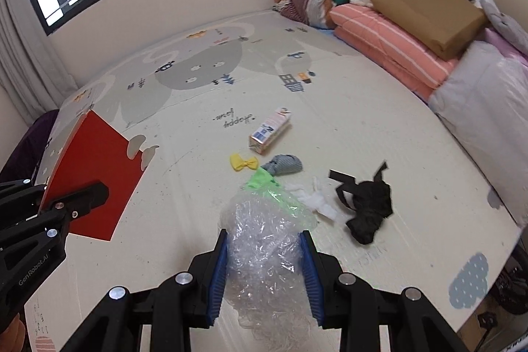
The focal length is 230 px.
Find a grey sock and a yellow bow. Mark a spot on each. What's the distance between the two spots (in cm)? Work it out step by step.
Grey sock: pixel (283, 164), depth ~ 46.9 cm
Yellow bow: pixel (244, 162), depth ~ 51.1 cm
Difference in the image plane ~ 8.6 cm
Depth difference = 51.1 - 46.9 = 4.2 cm
Straight-line distance = sqrt(difference in the image plane**2 + depth difference**2) = sqrt(8.6**2 + 4.2**2) = 9.6 cm
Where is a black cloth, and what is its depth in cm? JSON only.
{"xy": [368, 207], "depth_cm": 37.4}
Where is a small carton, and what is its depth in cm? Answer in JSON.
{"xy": [271, 130], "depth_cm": 49.3}
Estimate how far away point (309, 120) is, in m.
0.564
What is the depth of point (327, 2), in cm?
81.5
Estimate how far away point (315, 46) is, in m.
0.803
